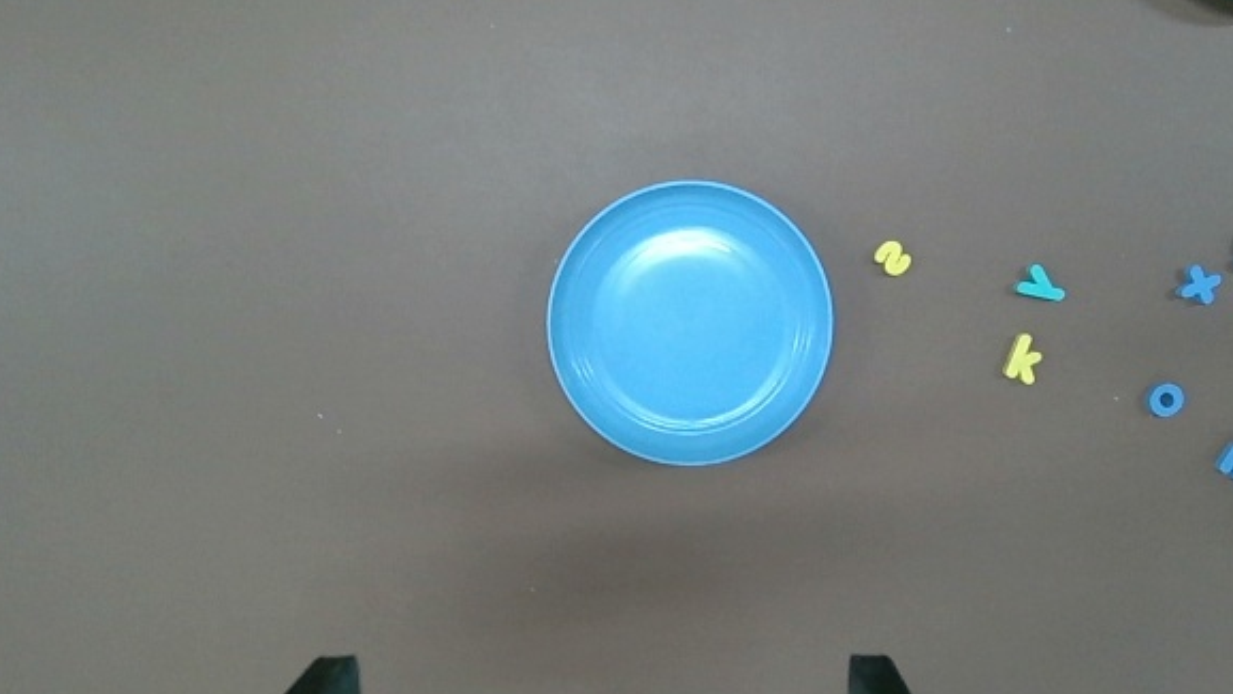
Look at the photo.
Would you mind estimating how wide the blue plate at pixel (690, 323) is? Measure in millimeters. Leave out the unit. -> 197
